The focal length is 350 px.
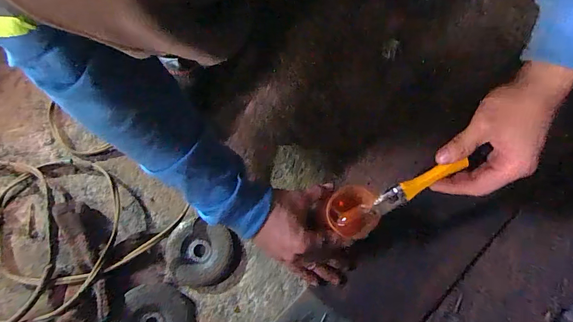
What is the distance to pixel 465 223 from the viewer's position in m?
0.473

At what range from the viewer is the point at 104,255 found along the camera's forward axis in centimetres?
43.2

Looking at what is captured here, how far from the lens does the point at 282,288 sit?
44.4 cm

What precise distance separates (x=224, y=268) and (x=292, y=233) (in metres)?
0.127

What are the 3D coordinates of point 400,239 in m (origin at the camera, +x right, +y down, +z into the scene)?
(0.151, 0.104, 0.462)

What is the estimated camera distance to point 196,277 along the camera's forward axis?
17.52 inches

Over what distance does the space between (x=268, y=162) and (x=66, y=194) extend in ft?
0.905

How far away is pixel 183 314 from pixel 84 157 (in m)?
0.252

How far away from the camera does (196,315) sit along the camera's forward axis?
0.438m

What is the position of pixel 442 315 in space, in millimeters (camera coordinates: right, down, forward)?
(197, 194, 438)

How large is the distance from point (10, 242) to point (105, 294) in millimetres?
161

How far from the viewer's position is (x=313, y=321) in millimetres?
429

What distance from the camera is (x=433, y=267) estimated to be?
0.458m

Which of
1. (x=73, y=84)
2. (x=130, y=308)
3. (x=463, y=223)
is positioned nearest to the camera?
(x=73, y=84)

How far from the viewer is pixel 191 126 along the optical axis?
37.7 centimetres

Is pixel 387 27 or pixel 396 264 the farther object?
pixel 387 27

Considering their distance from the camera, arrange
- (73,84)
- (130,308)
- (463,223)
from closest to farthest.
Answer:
1. (73,84)
2. (130,308)
3. (463,223)

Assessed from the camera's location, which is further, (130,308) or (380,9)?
(380,9)

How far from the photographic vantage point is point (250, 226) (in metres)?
0.375

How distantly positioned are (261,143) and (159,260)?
0.669ft

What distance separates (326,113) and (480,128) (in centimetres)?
23.1

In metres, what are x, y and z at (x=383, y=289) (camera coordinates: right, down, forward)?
(0.123, 0.164, 0.443)

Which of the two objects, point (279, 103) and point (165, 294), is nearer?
point (165, 294)
